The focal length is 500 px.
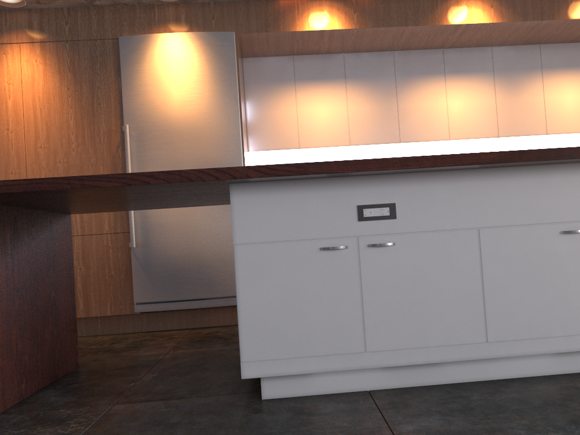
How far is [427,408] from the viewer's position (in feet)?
6.14

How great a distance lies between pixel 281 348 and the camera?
2.06 m

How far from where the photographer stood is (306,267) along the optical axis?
208 centimetres

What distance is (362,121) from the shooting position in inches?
189

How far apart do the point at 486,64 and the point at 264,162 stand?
2373mm

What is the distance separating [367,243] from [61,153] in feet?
10.2

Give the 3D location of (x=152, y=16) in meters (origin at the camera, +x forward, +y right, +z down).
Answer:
(4.18, -1.33, -1.76)

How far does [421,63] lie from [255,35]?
164cm

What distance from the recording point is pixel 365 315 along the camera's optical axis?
209 centimetres

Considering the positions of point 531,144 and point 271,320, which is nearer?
point 271,320

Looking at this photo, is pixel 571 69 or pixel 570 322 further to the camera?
pixel 571 69

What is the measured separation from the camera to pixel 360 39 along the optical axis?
4.51 meters

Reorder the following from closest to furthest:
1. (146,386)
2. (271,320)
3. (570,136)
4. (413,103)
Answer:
(271,320) < (146,386) < (413,103) < (570,136)

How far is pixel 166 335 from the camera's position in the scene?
12.8ft

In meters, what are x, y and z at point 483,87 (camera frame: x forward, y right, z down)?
(4.88, 1.68, -1.37)

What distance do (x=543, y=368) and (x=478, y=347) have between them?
1.08ft

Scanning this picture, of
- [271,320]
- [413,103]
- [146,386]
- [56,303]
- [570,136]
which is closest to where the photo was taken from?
[271,320]

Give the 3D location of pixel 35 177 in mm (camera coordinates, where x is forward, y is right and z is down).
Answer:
(4084, -2247, -414)

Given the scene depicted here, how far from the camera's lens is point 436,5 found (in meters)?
4.32

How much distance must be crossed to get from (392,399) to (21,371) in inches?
68.0

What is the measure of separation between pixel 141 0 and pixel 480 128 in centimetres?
326

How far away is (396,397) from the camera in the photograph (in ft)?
6.60

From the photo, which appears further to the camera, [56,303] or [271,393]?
[56,303]
